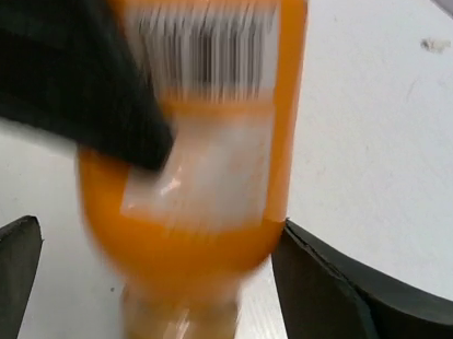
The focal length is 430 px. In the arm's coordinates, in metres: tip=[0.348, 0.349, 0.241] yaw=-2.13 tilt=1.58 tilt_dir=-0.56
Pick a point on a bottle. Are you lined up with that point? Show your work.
Bottle: at (194, 174)
Spot straight below the gripper: (154, 228)
Offset right in the image: about 0.017 m
Offset up in the image: about -0.013 m, ignoring height (the point only appears above the landing spot because of the viewpoint)
Image right, in the arm's axes = (cos(yaw), sin(yaw)) = (cos(-2.13), sin(-2.13)) = (-0.531, -0.848)
Image up, in the arm's axes = (-sin(yaw), cos(yaw)) = (0.848, -0.531)
Move = offset right * image right + offset up * image up = 0.017 * (-0.531, -0.848) + (-0.013) * (0.848, -0.531) = (-0.020, -0.008) m
Target = tip + move = (0.348, 0.349) + (-0.020, -0.008) = (0.328, 0.341) m
Length of the move = sqrt((-0.020)^2 + (-0.008)^2) = 0.022 m
Lined up (within 0.02 m)? 0.022 >= 0.02, so no
